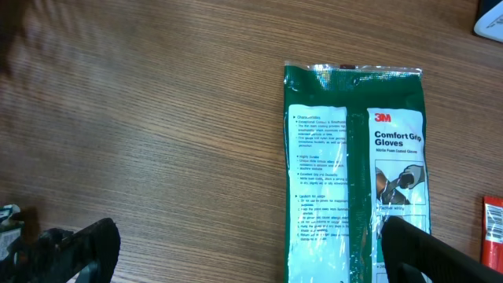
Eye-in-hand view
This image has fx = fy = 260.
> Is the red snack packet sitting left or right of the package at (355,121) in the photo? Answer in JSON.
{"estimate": "right"}
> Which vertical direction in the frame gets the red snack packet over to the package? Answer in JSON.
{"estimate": "up"}
